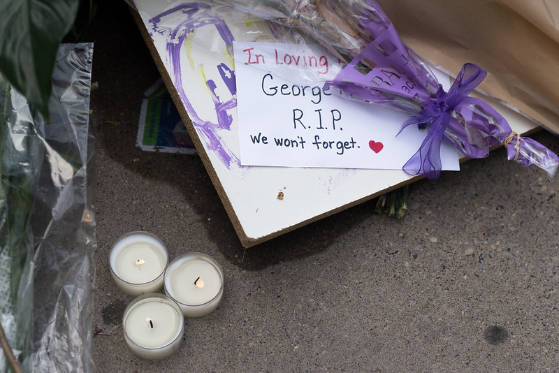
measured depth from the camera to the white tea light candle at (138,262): 0.88 meters.
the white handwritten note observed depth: 0.91 meters.
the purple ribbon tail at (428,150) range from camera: 0.91 meters.
